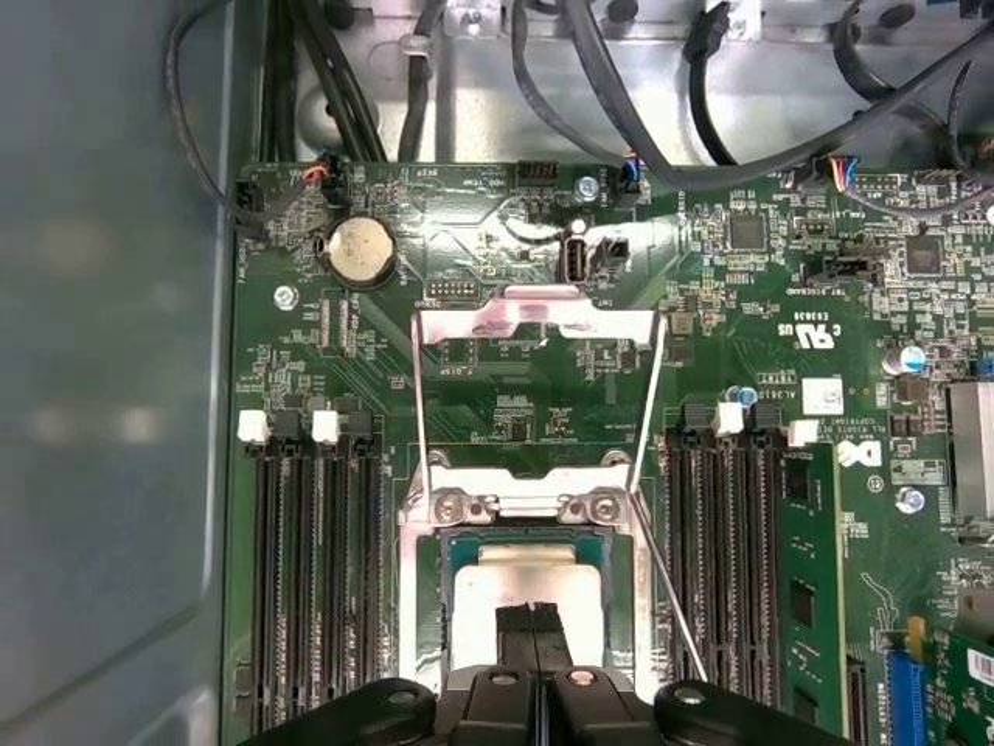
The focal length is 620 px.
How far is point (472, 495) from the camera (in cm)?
18.1
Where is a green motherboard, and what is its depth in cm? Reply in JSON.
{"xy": [813, 532], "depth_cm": 16.8}
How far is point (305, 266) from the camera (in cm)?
19.3
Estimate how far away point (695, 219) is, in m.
0.198
